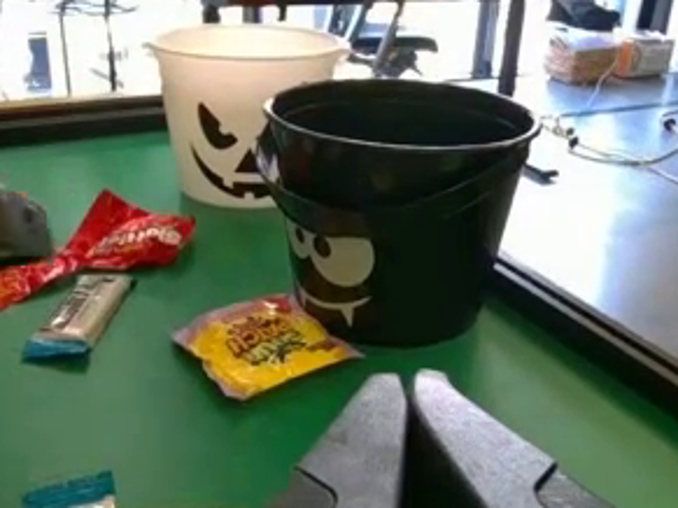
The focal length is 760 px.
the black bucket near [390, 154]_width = 12 centimetres
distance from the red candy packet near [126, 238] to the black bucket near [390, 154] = 22 centimetres
